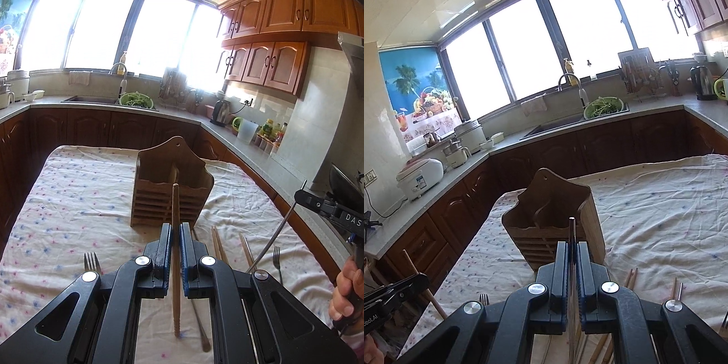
What's the z-distance of the holder seen at 555,218 from the camera?
(A) 344 millimetres
(B) 181 millimetres
(A)
How distant is the holder seen at 555,218 from the surface at 683,73?
(A) 1592 millimetres
(B) 629 millimetres
(C) 1001 millimetres
(A)
quick check: the surface at 663,249 or the surface at 683,73 closer to cam?
(A) the surface at 663,249
(B) the surface at 683,73
(A)
Find the distance between the surface at 601,257 and the camera.
(A) 580 millimetres
(B) 341 millimetres
(C) 200 millimetres
(D) 985 millimetres
(B)
Give me the range from the camera to the surface at 511,17.
(A) 927 millimetres
(B) 1662 millimetres
(B)
What's the length of the vector from the surface at 509,180 to the surface at 615,179?
(A) 1185 millimetres
(B) 2426 millimetres
(A)
